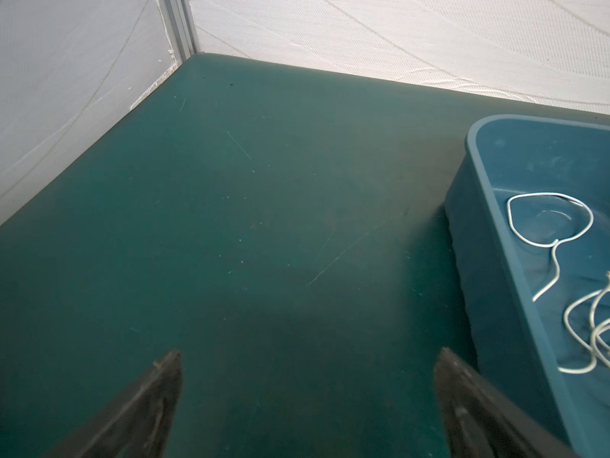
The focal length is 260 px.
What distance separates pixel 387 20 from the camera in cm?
31.3

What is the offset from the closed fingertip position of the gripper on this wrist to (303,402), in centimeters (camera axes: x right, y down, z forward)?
(-0.2, 3.9, 4.3)

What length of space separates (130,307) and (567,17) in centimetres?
50.5

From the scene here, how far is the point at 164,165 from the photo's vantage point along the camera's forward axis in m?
0.247

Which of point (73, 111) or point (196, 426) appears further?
point (73, 111)

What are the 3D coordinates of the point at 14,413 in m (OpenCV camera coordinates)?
(-0.149, 0.088, 0.135)

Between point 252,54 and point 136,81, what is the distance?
0.534 feet

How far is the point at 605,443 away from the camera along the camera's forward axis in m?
0.130

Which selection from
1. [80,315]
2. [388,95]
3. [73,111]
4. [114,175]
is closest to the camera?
[80,315]

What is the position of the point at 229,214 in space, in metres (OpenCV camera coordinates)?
(-0.063, -0.011, 0.213)

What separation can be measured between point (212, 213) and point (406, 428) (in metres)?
0.186

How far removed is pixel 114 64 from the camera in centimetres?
30.8

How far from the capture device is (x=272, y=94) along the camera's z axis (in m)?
0.327

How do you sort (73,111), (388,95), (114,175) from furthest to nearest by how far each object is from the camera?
(388,95), (73,111), (114,175)

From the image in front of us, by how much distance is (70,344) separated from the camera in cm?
15.4

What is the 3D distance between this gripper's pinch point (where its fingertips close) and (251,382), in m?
0.065

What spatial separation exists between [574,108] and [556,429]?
0.436 metres

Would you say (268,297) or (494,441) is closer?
(494,441)

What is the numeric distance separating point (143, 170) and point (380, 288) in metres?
0.234

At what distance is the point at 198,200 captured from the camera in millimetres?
221

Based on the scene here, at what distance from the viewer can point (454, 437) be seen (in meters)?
0.085

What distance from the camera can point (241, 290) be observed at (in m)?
0.176

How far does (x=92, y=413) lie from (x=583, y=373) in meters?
0.271

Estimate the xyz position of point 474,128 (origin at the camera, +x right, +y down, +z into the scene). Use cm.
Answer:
(12.0, -6.6, 17.7)

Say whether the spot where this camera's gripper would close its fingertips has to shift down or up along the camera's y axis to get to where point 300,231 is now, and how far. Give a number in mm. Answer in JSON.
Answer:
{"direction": "up", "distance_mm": 46}

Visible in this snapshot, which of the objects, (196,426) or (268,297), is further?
(268,297)

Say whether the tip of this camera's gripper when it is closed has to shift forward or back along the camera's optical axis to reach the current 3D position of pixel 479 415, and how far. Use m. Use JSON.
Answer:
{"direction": "back", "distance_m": 0.023}
